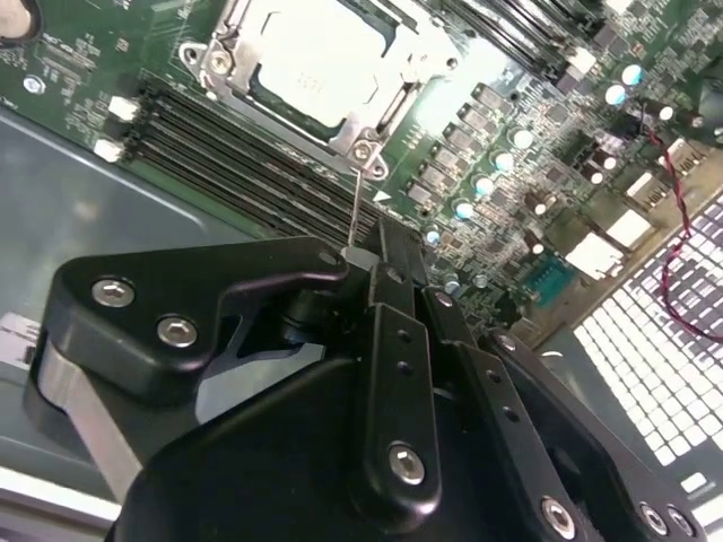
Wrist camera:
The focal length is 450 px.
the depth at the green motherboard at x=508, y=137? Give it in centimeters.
Roughly 20.5 cm.
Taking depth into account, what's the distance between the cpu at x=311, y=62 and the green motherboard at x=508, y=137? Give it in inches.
Roughly 3.7 in.
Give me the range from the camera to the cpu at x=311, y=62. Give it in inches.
Roughly 7.1 in.
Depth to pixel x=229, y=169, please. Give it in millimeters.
Roughly 211 mm.
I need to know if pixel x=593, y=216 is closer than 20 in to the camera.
Yes.
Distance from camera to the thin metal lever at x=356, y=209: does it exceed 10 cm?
Yes.
